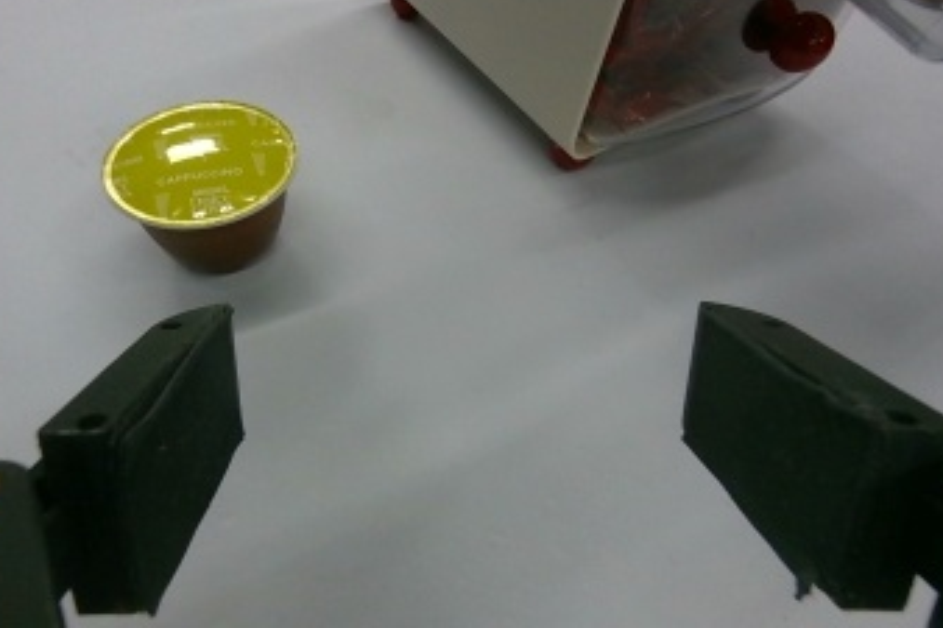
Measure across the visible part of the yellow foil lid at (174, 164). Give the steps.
Actual size ~ 5.1 cm
Endpoints: (104, 164), (291, 164)
Apparent size = 291 - 104 = 187 px
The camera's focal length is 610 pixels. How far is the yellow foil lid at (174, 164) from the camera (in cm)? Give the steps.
Distance from the camera = focal length * actual size / apparent size = 610 * 5.1 / 187 = 16.6 cm
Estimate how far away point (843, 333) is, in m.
0.190
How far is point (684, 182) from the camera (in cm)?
23.0
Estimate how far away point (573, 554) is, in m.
0.143
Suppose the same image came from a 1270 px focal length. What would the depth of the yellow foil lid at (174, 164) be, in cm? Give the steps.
Distance from the camera = focal length * actual size / apparent size = 1270 * 5.1 / 187 = 34.6 cm
